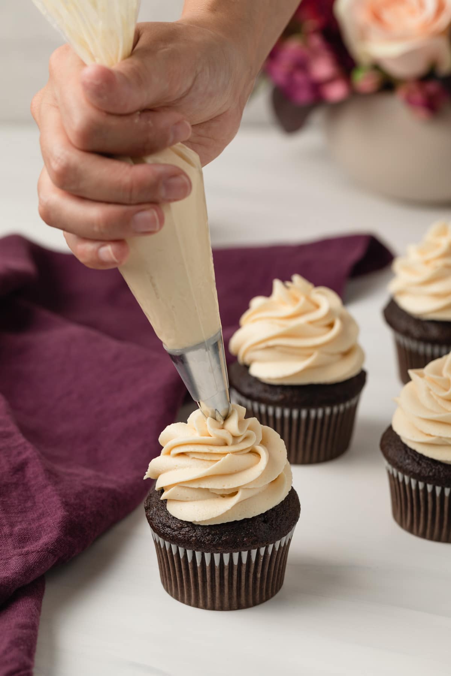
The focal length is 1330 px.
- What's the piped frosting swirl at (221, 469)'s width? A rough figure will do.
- 6 centimeters wide.
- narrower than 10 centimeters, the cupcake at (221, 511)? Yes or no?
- yes
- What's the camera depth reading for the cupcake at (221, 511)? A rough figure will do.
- Looks like 56 centimeters.
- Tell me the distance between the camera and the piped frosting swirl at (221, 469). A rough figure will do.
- 57 centimeters from the camera.
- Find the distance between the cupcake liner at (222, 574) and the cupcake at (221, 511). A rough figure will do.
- About 3 centimeters, straight-line.
